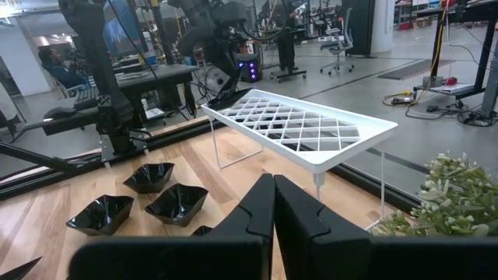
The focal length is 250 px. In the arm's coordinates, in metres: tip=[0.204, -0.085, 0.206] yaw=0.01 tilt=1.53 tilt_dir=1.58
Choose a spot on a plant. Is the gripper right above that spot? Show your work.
Plant: pixel (455, 212)
Spot straight below the gripper: below the image
Gap right in the image ≈ 0.095 m
Gap up in the image ≈ 0.016 m
Image right, in the arm's axes = (cos(yaw), sin(yaw)) = (cos(0.01), sin(0.01)) = (1.000, 0.010)
Image up, in the arm's axes = (-sin(yaw), cos(yaw)) = (-0.010, 1.000)
Move = gap right · image right + gap up · image up = 0.095 · (1.000, 0.010) + 0.016 · (-0.010, 1.000) = (0.095, 0.017) m
Target = tip + move = (0.204, -0.085) + (0.095, 0.017) = (0.299, -0.068) m
Distance to move = √(0.095² + 0.017²) = 0.097 m
Lined up (within 0.02 m)? 0.097 ≥ 0.02, so no
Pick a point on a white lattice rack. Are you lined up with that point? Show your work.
White lattice rack: pixel (315, 133)
Spot straight below the gripper: below the image
Gap right in the image ≈ 0.071 m
Gap up in the image ≈ 0.236 m
Image right, in the arm's axes = (cos(yaw), sin(yaw)) = (cos(0.01), sin(0.01)) = (1.000, 0.010)
Image up, in the arm's axes = (-sin(yaw), cos(yaw)) = (-0.010, 1.000)
Move = gap right · image right + gap up · image up = 0.071 · (1.000, 0.010) + 0.236 · (-0.010, 1.000) = (0.069, 0.237) m
Target = tip + move = (0.204, -0.085) + (0.069, 0.237) = (0.273, 0.152) m
Distance to move = √(0.069² + 0.237²) = 0.247 m
Lined up (within 0.02 m)? 0.247 ≥ 0.02, so no
